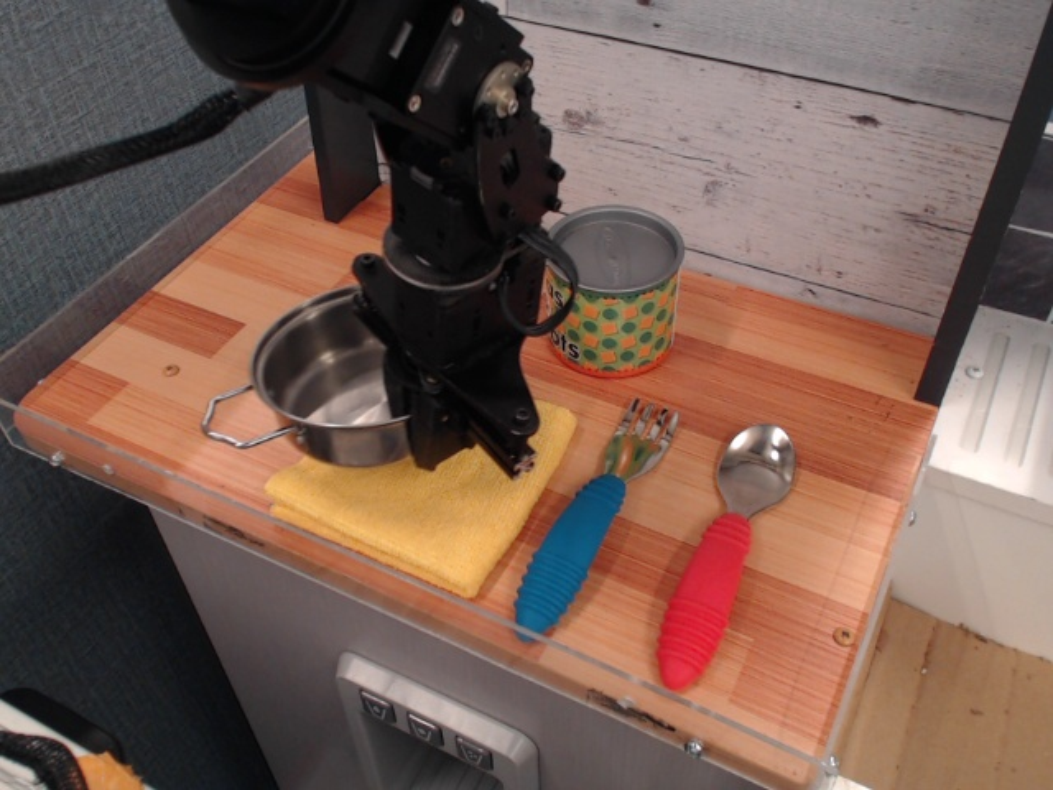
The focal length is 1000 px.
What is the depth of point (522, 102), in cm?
27.2
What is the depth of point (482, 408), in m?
0.343
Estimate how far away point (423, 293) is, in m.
0.317
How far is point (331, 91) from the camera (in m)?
0.224
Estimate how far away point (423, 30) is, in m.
0.237
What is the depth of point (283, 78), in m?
0.201
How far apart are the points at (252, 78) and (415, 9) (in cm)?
4.5
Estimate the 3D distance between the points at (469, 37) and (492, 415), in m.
0.136
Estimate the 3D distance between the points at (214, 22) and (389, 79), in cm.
4.8
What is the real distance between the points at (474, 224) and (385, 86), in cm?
7.4
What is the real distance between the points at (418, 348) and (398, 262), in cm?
4.4
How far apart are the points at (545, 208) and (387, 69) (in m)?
0.097
